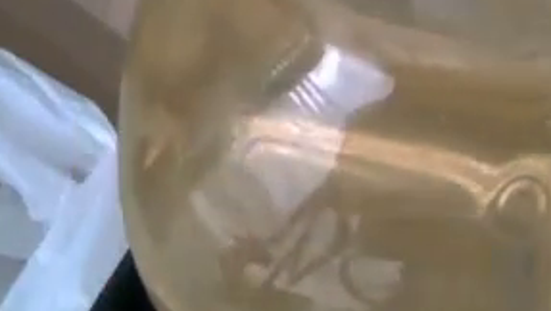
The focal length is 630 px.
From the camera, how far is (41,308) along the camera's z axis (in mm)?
355

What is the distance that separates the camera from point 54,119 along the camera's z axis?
1.418 ft

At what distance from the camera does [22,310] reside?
0.34m

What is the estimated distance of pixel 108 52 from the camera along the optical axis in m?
0.48
